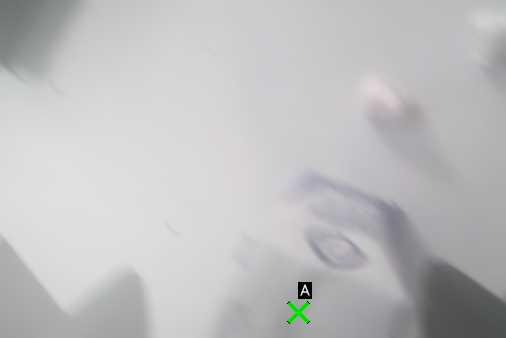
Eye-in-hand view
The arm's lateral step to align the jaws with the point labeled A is 0.5 centimetres to the right.
